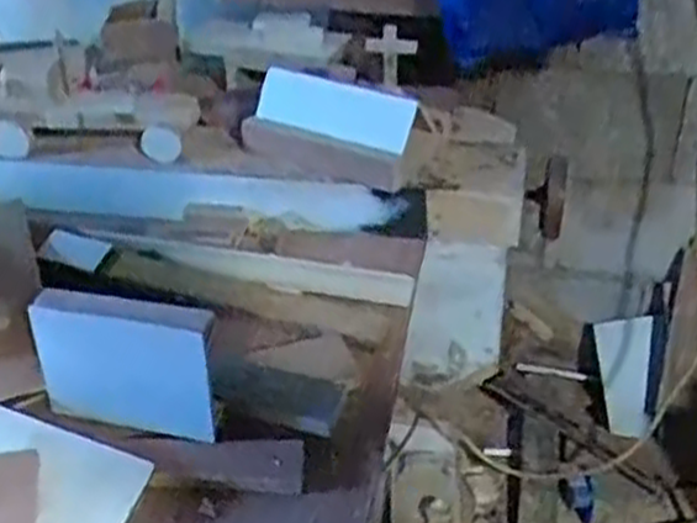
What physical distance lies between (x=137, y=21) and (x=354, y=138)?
0.627 metres

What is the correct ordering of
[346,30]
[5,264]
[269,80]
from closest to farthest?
[5,264] < [269,80] < [346,30]

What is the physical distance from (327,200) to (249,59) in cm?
38.6

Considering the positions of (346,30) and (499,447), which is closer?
(346,30)

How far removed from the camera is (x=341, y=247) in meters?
1.036

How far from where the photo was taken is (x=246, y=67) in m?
1.420

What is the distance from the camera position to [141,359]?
0.751 metres

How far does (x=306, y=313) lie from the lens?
913 millimetres

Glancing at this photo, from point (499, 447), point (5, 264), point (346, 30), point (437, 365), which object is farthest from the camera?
point (499, 447)

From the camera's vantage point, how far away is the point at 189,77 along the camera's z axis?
1532mm

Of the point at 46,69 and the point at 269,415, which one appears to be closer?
the point at 269,415

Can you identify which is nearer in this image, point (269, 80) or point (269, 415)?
point (269, 415)

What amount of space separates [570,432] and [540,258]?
0.355 meters

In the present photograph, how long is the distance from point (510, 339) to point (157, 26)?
1.015 metres

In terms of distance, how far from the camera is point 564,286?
1.834 meters

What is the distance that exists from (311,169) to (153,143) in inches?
7.44

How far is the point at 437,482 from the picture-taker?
4.750 ft

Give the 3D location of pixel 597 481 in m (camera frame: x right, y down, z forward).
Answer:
(0.438, 0.387, 1.683)

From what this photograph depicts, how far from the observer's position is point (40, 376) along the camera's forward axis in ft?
2.594

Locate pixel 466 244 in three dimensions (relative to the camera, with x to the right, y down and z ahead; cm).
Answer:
(12.7, -1.8, 102.4)

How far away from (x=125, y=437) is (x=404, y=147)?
448 mm

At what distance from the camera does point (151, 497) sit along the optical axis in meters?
0.736

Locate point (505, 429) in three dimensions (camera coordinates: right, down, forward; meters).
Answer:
(0.298, 0.321, 1.818)
